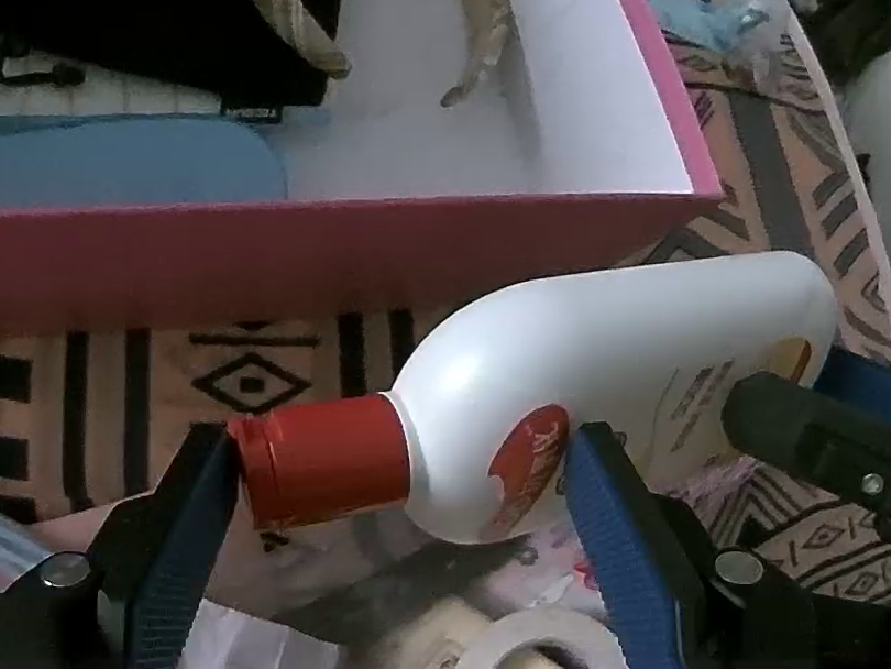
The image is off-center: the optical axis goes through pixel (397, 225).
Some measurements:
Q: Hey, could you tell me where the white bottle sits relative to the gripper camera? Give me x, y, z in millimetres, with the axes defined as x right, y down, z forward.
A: (40, 17, 121)
